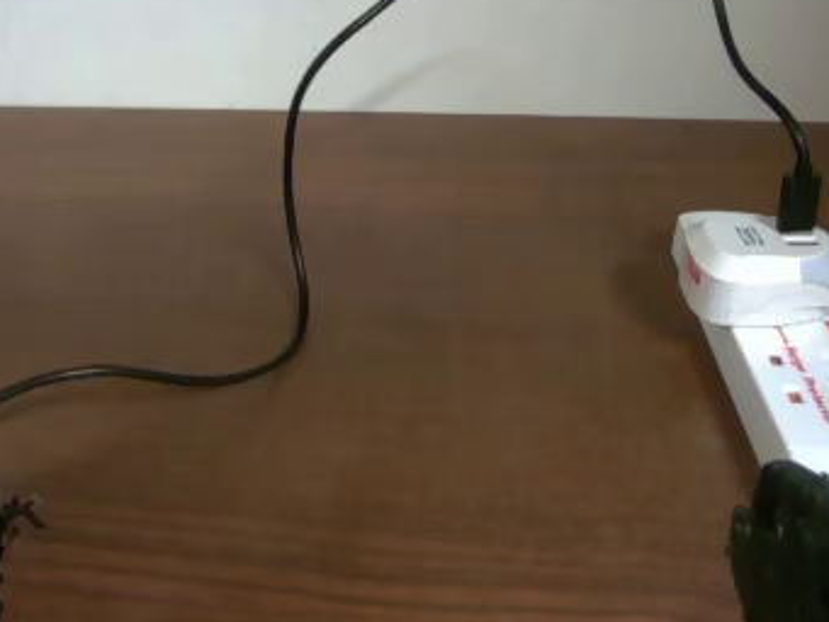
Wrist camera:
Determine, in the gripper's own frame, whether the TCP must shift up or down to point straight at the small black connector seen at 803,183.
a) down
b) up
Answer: a) down
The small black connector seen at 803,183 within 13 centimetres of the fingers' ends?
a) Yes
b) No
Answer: b) No
